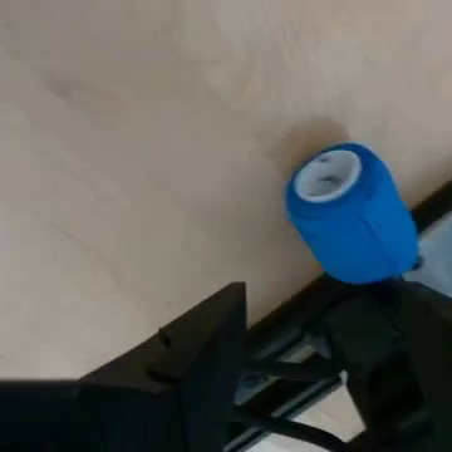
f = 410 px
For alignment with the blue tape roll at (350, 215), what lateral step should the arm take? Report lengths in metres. right by 0.016 m
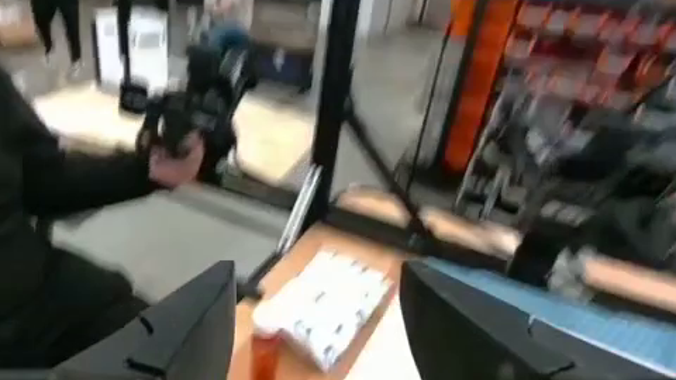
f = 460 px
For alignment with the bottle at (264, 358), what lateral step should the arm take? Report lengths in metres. left by 0.020 m
